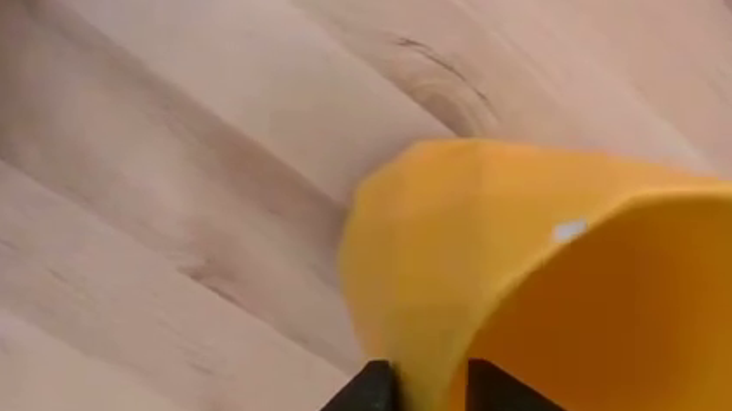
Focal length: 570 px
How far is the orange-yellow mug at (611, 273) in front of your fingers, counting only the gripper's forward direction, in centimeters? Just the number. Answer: 4.1
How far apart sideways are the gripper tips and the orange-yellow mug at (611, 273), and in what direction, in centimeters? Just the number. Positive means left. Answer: -4.7
